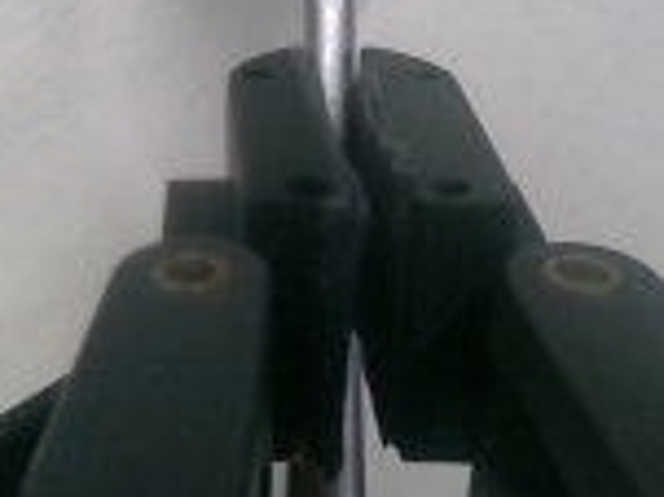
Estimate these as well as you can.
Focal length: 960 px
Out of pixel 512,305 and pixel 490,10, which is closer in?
pixel 512,305

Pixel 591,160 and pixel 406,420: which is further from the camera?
pixel 591,160

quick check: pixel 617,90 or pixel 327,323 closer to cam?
pixel 327,323

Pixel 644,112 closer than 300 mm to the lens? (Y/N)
Y

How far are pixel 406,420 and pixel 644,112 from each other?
around 87 mm

